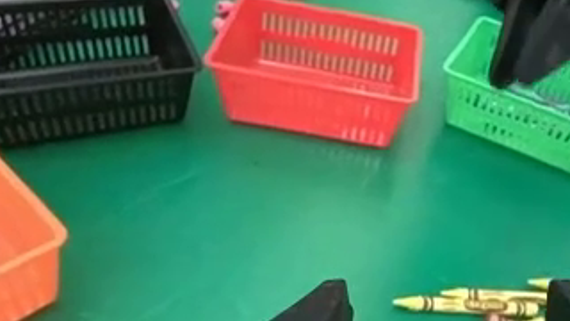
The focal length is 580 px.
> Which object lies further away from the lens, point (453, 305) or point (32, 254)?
Point (453, 305)
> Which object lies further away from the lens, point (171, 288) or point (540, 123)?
Point (540, 123)
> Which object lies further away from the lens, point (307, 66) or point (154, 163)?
Point (307, 66)
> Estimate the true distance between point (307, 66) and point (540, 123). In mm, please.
205 mm
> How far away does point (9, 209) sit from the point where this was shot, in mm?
342 mm
